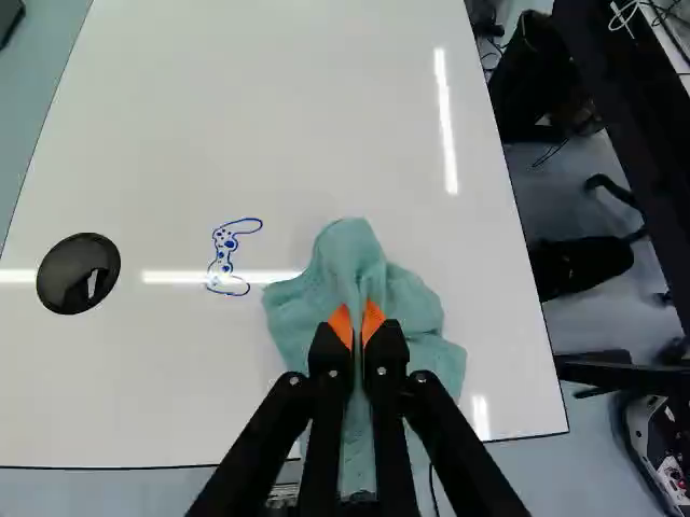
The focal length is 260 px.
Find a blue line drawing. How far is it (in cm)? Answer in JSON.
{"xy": [221, 282], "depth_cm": 27.6}
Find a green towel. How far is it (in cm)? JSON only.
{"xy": [348, 271], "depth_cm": 17.0}
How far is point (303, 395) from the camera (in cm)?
11.9
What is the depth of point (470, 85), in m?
0.370
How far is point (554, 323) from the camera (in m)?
1.104
